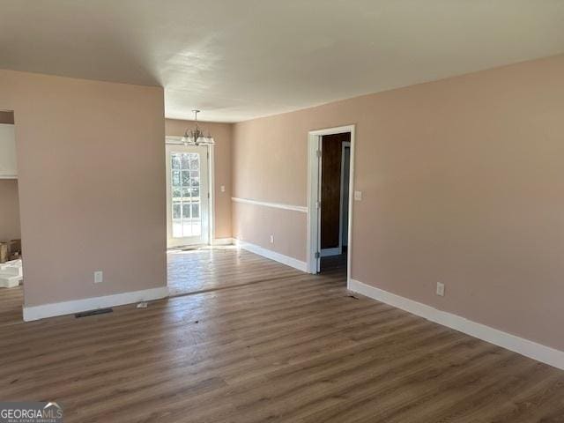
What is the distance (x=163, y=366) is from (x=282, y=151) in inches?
157

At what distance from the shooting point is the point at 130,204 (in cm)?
420

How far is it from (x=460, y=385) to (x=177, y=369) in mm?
2042

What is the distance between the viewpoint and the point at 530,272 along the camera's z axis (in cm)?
312

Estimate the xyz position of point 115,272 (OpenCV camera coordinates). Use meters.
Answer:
(-1.82, 0.67, 4.18)

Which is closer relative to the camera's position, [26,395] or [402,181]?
[26,395]

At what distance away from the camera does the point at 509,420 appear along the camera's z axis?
2.33 meters

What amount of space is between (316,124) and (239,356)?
338cm

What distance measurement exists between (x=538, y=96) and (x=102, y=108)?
3982mm

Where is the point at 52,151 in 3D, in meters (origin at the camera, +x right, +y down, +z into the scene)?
(-2.26, -0.59, 3.78)

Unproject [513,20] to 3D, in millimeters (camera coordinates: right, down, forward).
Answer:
(1378, -1137, 2291)

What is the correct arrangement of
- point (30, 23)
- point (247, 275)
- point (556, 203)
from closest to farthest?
point (30, 23) < point (556, 203) < point (247, 275)

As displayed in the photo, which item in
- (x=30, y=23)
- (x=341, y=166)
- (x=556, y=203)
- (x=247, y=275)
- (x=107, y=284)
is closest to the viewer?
(x=30, y=23)

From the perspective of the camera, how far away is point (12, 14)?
2.26 meters

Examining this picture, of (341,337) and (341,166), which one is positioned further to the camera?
(341,166)

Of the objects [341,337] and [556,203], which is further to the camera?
[341,337]

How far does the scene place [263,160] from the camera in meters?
6.69

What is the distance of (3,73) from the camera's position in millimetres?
3523

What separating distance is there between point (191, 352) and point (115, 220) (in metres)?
1.78

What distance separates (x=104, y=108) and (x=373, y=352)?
3516mm

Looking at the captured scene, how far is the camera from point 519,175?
10.3ft

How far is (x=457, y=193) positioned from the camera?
3.61m

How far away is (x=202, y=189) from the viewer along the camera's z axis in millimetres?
7582
